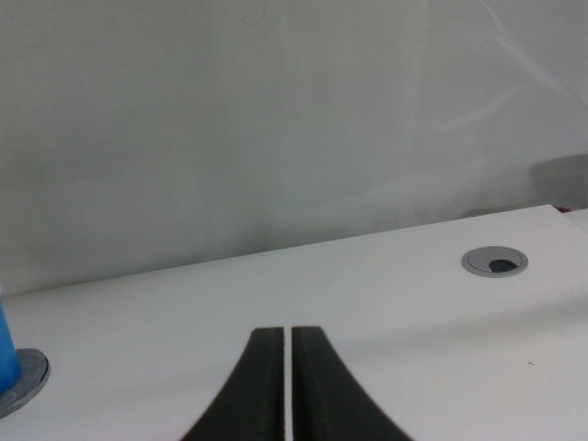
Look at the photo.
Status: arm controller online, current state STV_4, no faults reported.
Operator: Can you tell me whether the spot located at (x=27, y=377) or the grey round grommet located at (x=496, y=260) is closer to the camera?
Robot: The spot located at (x=27, y=377) is in front.
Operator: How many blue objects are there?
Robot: One.
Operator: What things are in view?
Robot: A white table with a grey round grommet, part of a blue object by a grey disc at the left edge, a grey wall or partition, and the dark gripper.
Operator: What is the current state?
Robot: The current state is STV_4.
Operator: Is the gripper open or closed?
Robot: It looks closed.
